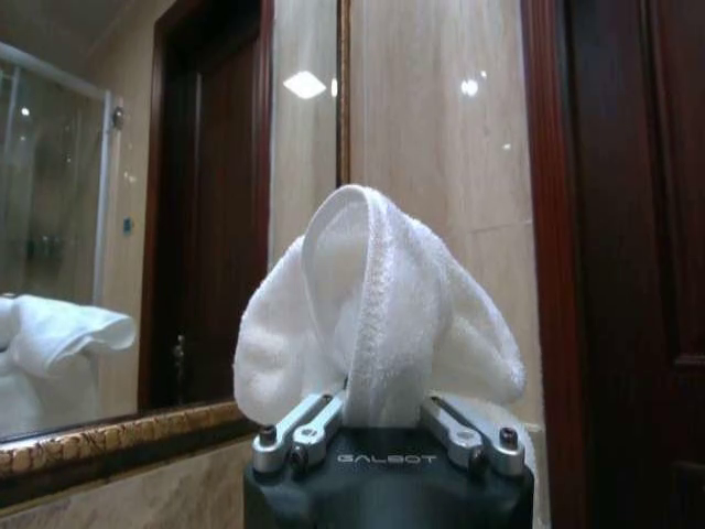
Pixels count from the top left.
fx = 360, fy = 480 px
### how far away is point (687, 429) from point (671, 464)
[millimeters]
Approx. 53 mm

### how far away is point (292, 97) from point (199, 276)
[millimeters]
Approx. 688 mm

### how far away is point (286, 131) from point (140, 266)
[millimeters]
Approx. 890 mm

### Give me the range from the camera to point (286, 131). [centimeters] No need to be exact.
Approx. 111 cm

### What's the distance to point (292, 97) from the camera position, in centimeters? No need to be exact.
Approx. 111 cm

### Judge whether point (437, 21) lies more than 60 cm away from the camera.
Yes

